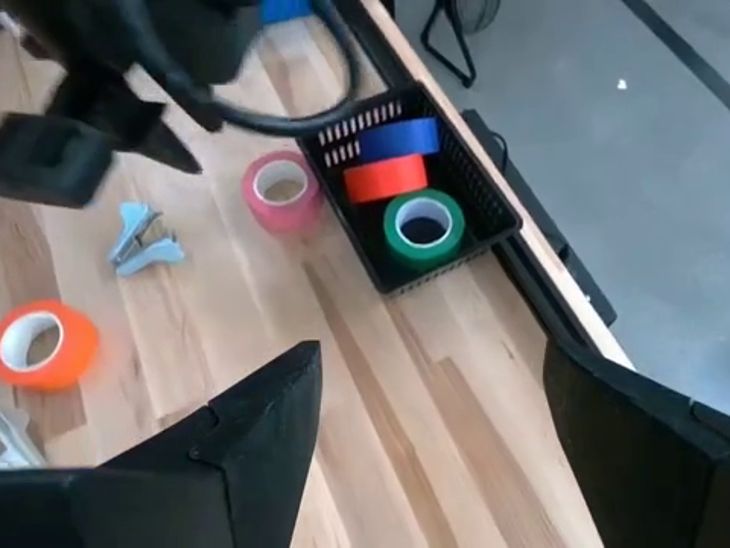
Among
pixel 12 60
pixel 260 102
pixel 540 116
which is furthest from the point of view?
pixel 540 116

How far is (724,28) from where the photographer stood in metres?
1.648

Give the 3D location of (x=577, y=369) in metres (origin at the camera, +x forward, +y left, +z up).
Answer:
(0.088, -0.039, -0.017)

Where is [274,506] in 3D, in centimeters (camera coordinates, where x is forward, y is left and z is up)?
(7.6, 1.4, -3.6)

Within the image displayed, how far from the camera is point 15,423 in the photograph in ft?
1.138

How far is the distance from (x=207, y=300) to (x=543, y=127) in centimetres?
137.7

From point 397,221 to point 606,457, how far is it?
305 mm

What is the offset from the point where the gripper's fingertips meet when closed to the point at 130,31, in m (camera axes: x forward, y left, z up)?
(0.109, 0.118, 0.124)

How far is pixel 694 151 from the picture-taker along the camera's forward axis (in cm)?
142.4

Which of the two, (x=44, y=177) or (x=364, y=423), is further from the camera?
(x=364, y=423)

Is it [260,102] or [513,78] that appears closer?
[260,102]

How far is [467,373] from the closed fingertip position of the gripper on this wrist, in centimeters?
25.2

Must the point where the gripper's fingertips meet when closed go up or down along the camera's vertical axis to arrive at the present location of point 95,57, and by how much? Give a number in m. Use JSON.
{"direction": "up", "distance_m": 0.116}

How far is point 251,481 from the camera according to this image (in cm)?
6.6

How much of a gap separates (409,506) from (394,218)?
199 mm

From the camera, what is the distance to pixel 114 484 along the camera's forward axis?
0.128 ft

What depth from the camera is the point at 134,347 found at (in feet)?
1.216

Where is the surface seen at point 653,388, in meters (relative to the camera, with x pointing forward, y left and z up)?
(0.077, -0.047, -0.019)

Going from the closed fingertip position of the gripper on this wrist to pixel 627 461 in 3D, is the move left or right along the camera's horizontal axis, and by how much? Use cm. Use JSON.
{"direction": "right", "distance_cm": 2.4}

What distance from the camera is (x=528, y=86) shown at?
5.118ft

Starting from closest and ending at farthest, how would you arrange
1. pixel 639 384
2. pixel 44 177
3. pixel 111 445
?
pixel 639 384 < pixel 44 177 < pixel 111 445

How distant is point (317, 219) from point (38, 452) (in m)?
0.254

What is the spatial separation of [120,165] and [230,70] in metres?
0.262

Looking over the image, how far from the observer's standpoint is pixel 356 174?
35.8 cm

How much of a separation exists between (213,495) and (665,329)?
1383mm

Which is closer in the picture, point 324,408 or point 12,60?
point 324,408

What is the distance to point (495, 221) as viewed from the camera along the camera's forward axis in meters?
0.360
